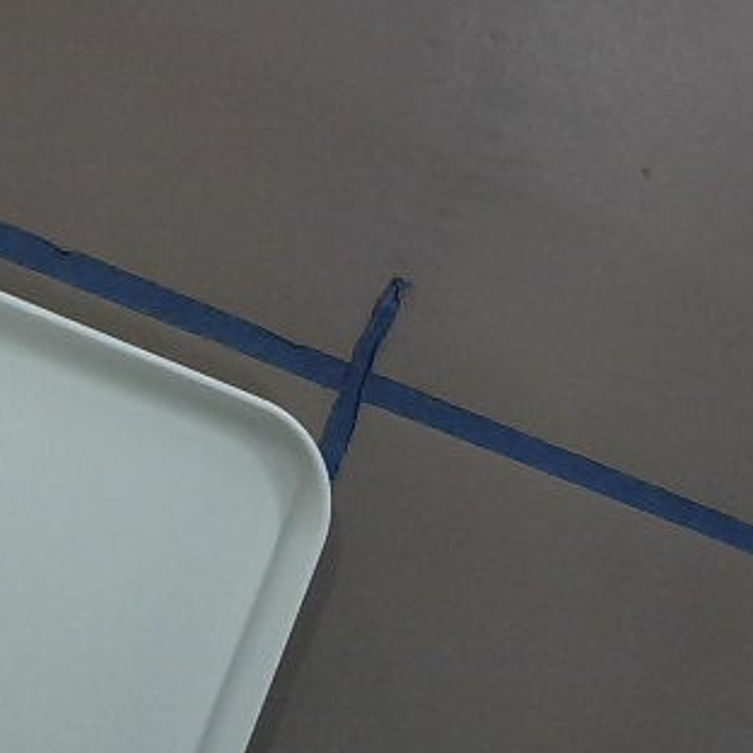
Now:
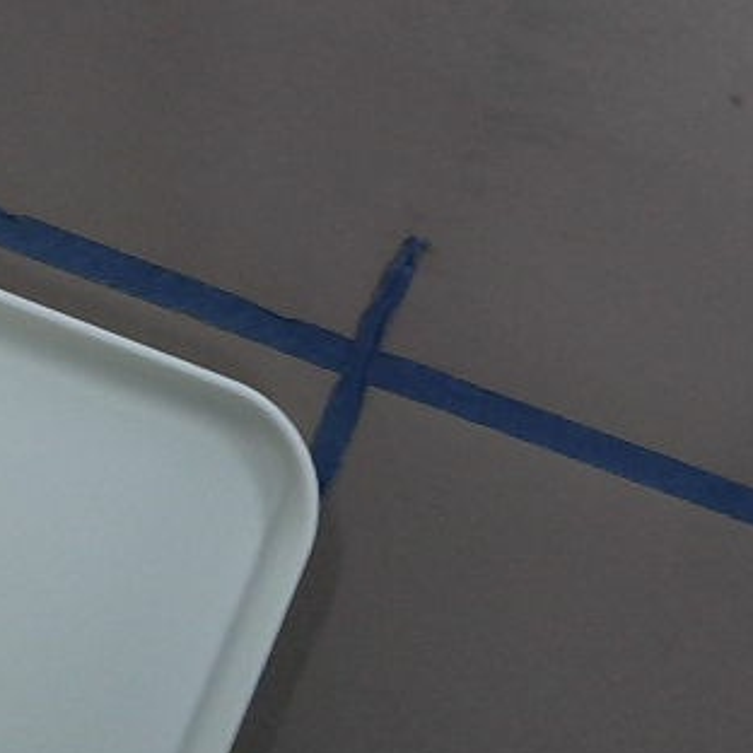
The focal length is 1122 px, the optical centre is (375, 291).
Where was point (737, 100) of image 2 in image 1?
[648, 171]
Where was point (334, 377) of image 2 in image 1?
[334, 395]
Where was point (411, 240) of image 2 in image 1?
[396, 279]
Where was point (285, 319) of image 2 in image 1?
[296, 346]
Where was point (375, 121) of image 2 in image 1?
[370, 179]
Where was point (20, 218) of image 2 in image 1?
[72, 254]
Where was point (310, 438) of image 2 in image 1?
[319, 446]
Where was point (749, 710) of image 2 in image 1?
[651, 666]
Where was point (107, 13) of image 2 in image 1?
[149, 76]
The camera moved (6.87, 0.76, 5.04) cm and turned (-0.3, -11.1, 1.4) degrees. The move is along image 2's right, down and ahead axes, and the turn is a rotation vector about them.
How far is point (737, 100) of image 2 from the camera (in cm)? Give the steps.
Same point in image 1: (648, 171)
Lens distortion: small
Corrected for the turn = (648, 171) rotated by (0.3, 11.1, -1.4) degrees = (890, 147)
Shift in x = 890 - 737 = 153 px
Pixels from centre = 890 - 375 = 515 px
Depth = (focal length × move right - pixels from centre × move ahead) / shift = (1122 × 6.87 - 515 × 5.04) / 153 = (7708.14 - 2595.6) / 153 = 5112.54 / 153 = 33.4 cm
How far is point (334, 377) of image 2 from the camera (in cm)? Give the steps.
Same point in image 1: (334, 395)
Lens distortion: small
Corrected for the turn = (334, 395) rotated by (0.3, 11.1, -1.4) degrees = (555, 389)
Shift in x = 555 - 334 = 221 px
Pixels from centre = 555 - 375 = 180 px
Depth = (focal length × move right - pixels from centre × move ahead) / shift = (1122 × 6.87 - 180 × 5.04) / 221 = (7708.14 - 907.2) / 221 = 6800.94 / 221 = 30.8 cm
